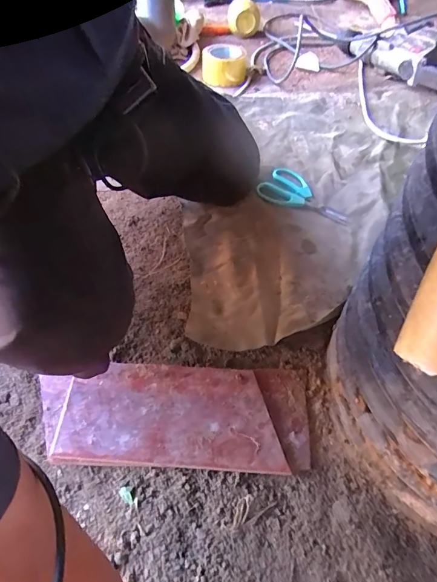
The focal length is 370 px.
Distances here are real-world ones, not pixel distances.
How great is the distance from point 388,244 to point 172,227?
433 mm

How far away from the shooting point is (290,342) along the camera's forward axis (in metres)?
0.52

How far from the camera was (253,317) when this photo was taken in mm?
527

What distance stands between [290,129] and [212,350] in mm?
572

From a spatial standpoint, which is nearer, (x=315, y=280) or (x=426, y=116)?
(x=315, y=280)

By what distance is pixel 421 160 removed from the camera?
0.28 m

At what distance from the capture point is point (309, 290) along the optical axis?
568 mm

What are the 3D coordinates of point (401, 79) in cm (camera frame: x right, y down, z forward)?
(45.9, -53.0, 92.3)

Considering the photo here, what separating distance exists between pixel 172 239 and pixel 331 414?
1.251 ft

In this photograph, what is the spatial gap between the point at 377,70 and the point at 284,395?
0.93 m

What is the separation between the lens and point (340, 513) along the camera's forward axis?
400 mm

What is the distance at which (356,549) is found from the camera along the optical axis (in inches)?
15.01

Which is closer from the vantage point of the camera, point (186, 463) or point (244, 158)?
point (186, 463)

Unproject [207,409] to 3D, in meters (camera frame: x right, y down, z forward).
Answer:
(-0.013, 0.147, 0.456)

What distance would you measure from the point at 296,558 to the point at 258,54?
1137 millimetres

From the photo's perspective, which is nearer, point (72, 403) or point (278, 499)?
point (278, 499)

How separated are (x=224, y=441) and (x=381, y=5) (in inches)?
55.00

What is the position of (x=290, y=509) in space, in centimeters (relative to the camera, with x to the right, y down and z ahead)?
(8.0, 24.3, 40.9)

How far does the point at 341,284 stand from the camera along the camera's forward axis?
585mm

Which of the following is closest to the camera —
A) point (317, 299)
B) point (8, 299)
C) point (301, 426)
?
point (8, 299)

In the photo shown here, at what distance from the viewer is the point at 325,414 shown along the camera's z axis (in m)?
0.46

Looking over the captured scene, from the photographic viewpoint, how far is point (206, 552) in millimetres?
385

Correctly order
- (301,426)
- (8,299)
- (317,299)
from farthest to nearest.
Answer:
(317,299) > (301,426) > (8,299)
